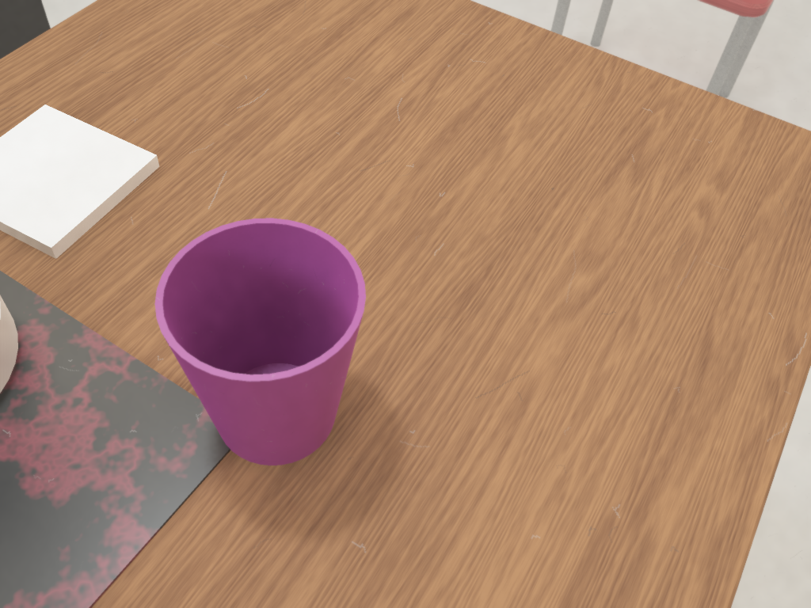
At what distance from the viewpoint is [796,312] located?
1.546 feet

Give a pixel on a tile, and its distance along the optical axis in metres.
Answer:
(63, 178), 0.485 metres

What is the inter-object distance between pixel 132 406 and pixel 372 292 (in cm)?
14.5

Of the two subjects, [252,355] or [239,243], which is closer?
[239,243]

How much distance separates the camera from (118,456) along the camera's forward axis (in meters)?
0.384

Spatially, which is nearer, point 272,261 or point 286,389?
point 286,389

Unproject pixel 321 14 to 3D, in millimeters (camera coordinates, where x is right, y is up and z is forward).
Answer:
(-66, 229, 628)

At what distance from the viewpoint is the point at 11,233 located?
1.526 ft

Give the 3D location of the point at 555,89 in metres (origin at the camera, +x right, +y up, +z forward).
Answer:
(0.112, 0.160, 0.589)

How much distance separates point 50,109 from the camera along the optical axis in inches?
20.60

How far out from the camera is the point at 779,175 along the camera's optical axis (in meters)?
0.546

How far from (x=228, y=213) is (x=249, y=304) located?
125mm

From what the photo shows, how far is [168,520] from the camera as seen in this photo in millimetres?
368

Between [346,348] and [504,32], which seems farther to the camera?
[504,32]

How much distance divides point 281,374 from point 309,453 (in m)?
0.096

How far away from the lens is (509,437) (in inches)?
16.02

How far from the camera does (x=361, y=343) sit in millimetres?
437

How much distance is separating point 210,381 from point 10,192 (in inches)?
9.81
